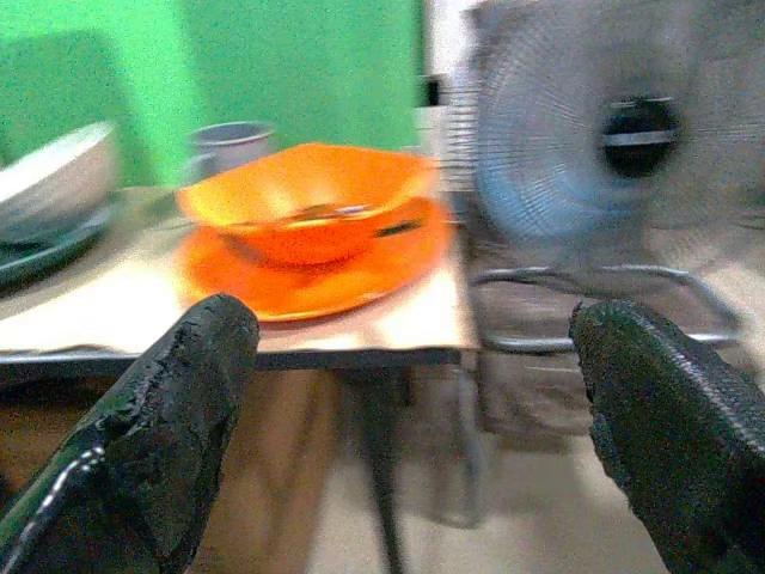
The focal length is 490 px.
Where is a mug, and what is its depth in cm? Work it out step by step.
Pixel: (224, 146)
Edge pixels: (194, 156), (274, 128)
Apparent span = √((274 − 194)² + (156 − 128)²) = 85 px
True span ≈ 8.4 cm
Distance from the camera = focal length × true span / apparent span = 490 × 8.4 / 85 = 48.4 cm
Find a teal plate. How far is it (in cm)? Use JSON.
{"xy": [22, 262], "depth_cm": 37.3}
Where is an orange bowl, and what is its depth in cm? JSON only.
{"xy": [308, 203], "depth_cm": 46.3}
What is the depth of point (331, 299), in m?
0.337
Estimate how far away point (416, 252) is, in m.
0.372
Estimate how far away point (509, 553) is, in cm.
80.5
